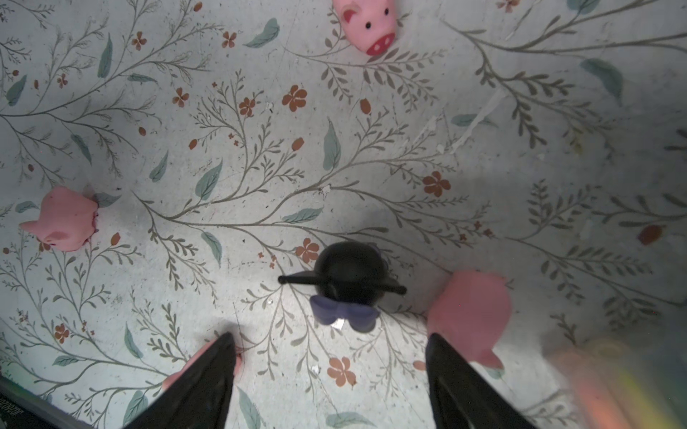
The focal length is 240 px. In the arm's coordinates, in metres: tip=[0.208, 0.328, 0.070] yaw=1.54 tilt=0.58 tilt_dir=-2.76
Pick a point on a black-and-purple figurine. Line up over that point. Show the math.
Black-and-purple figurine: at (351, 280)
Where the gripper would land: (336, 331)
Gap right in the image ≈ 0.006 m
Gap up in the image ≈ 0.021 m
Image right, in the arm's axes = (cos(yaw), sin(yaw)) = (cos(1.54), sin(1.54)) = (0.031, 1.000)
Image up, in the arm's axes = (-sin(yaw), cos(yaw)) = (-1.000, 0.031)
Move = gap right * image right + gap up * image up = 0.006 * (0.031, 1.000) + 0.021 * (-1.000, 0.031) = (-0.021, 0.007) m
Target = tip + move = (0.208, 0.328) + (-0.021, 0.007) = (0.187, 0.335) m
Length of the move = sqrt((-0.021)^2 + 0.007^2) = 0.022 m
Lined up before moving (within 0.02 m)? 0.022 >= 0.02, so no
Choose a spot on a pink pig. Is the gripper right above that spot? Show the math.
Pink pig: at (368, 16)
Where the gripper would land: (336, 331)
Gap right in the image ≈ 0.013 m
Gap up in the image ≈ 0.148 m
Image right, in the arm's axes = (cos(yaw), sin(yaw)) = (cos(1.54), sin(1.54)) = (0.031, 1.000)
Image up, in the arm's axes = (-sin(yaw), cos(yaw)) = (-1.000, 0.031)
Move = gap right * image right + gap up * image up = 0.013 * (0.031, 1.000) + 0.148 * (-1.000, 0.031) = (-0.148, 0.018) m
Target = tip + move = (0.208, 0.328) + (-0.148, 0.018) = (0.060, 0.346) m
Length of the move = sqrt((-0.148)^2 + 0.018^2) = 0.149 m
Lined up (within 0.02 m)? 0.149 >= 0.02, so no
